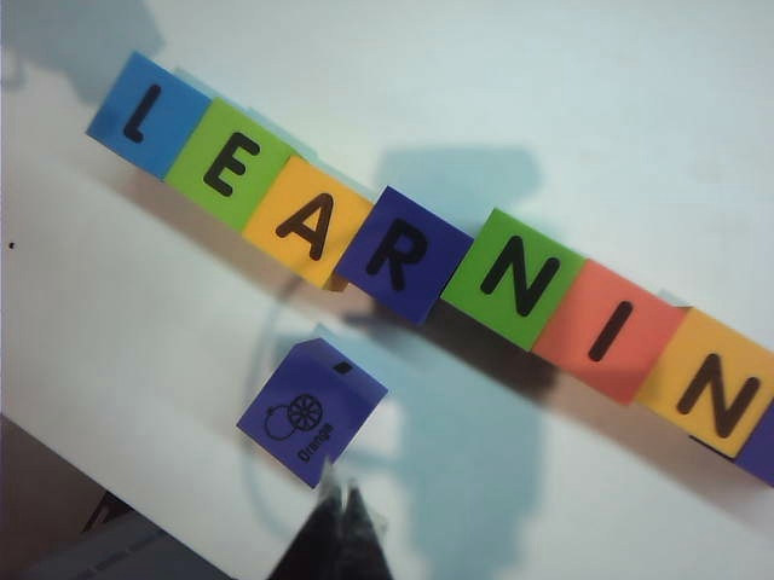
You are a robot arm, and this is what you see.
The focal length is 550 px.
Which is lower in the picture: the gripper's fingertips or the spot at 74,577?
the spot at 74,577

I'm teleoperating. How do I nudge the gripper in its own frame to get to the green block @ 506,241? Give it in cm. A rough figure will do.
right: 6 centimetres, down: 4 centimetres and forward: 18 centimetres

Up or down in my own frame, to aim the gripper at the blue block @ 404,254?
down

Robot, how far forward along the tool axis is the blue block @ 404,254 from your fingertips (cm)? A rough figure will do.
18 centimetres

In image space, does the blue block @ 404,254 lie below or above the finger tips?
above

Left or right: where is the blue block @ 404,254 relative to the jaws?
right

